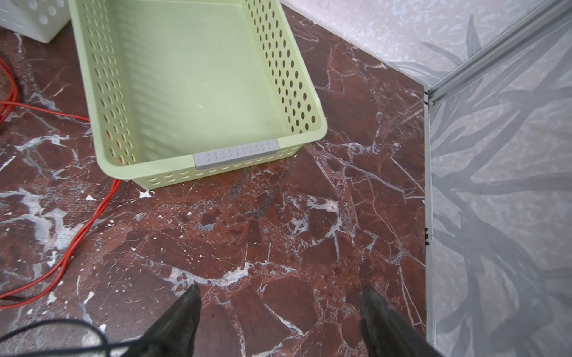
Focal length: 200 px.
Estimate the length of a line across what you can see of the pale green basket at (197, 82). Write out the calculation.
Physical size ≈ 21.2 cm
Edges: (86, 98), (302, 60)
Size in pixels = √((302 - 86)² + (98 - 60)²) = 219 px
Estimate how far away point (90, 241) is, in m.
0.202
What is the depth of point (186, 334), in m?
0.079
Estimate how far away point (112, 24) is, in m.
0.259
